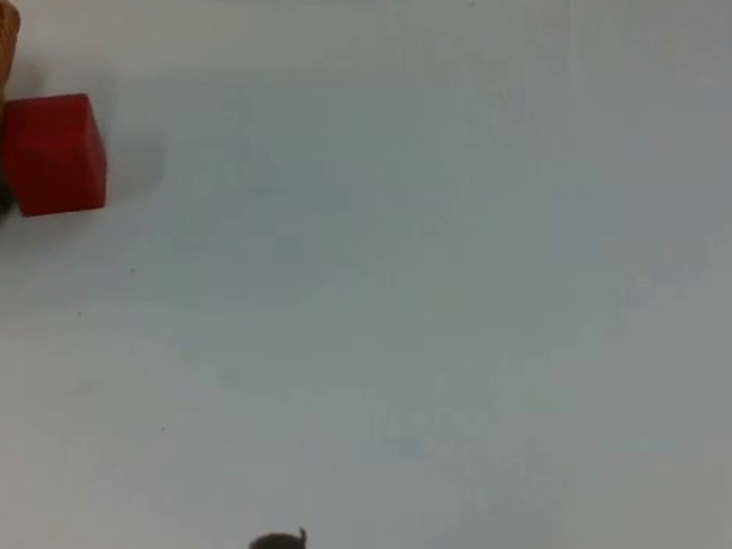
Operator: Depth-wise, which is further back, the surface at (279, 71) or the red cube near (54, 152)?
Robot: The surface at (279, 71), I'd say.
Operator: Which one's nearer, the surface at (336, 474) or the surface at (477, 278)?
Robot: The surface at (336, 474), by the look of it.
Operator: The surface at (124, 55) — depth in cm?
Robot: Maybe 68.7 cm.
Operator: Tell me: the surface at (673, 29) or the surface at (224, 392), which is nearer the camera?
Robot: The surface at (224, 392) is closer.
